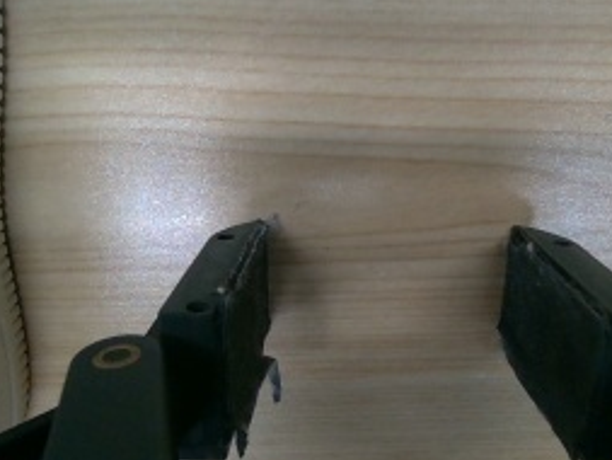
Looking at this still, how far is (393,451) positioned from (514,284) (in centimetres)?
6.0

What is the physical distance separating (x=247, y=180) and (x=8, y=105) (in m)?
0.04

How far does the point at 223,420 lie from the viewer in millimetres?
70

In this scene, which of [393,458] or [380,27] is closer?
[380,27]

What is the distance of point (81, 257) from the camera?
0.11 m

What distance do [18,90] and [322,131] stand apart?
56mm

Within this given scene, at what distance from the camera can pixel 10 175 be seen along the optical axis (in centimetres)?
10.6

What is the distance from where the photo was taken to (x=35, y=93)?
10.0 cm

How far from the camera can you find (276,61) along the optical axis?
0.312 feet

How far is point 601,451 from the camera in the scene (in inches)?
2.62

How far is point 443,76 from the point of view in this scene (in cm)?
9.4

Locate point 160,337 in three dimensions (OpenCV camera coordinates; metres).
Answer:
(-0.018, 0.014, 0.068)

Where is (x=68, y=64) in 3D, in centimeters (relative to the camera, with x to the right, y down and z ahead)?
(-4.2, -3.0, 9.8)

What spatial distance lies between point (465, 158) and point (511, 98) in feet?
0.04

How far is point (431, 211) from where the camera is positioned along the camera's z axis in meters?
0.10

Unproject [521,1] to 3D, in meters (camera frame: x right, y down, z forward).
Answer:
(0.037, -0.039, 0.089)

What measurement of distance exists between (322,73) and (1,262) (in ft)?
0.24

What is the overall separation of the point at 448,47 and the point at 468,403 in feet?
0.26

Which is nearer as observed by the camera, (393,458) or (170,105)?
(170,105)

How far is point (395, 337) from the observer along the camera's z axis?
114 mm

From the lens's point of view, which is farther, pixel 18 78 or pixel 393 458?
pixel 393 458
